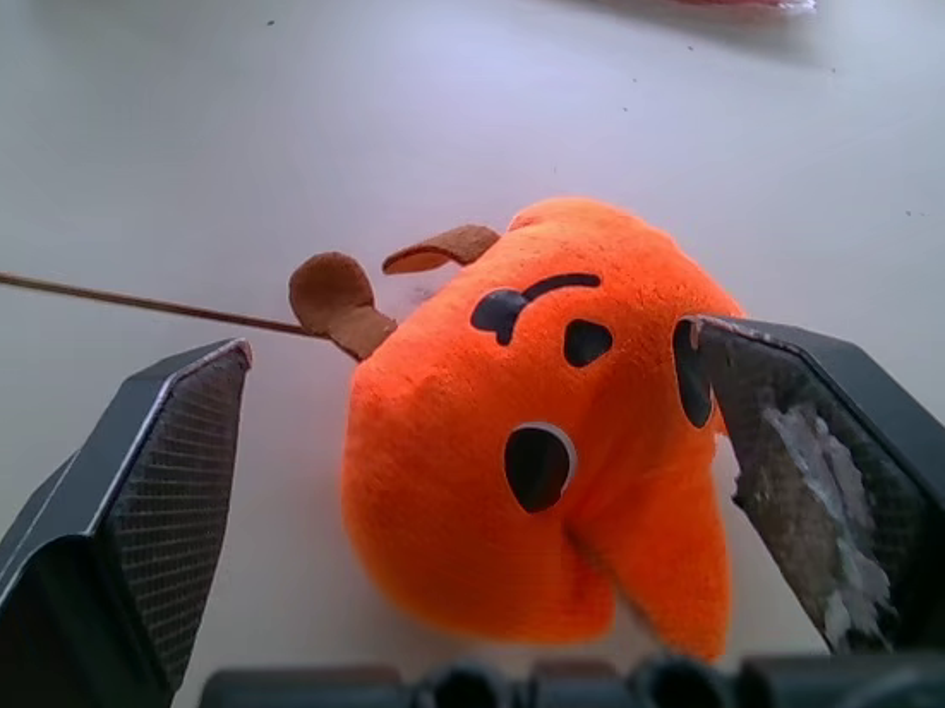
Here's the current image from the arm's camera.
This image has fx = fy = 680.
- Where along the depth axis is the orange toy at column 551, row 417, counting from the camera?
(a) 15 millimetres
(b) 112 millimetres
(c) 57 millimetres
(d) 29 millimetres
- b
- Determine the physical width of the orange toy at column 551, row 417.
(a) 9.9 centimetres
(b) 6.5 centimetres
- b
